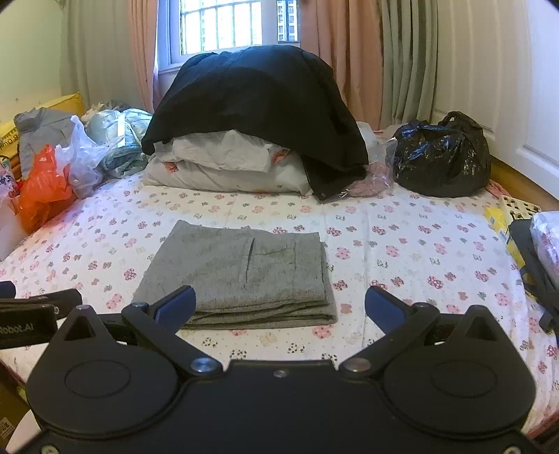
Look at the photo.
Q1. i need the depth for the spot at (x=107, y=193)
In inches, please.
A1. 29.2

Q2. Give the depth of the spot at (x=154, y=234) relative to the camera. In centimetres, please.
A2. 53.0

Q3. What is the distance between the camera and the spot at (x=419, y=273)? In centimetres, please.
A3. 40.4

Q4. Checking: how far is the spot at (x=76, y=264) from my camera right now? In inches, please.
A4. 16.9

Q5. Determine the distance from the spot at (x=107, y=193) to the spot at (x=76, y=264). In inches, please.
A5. 15.8

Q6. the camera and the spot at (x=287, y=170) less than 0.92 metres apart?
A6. yes

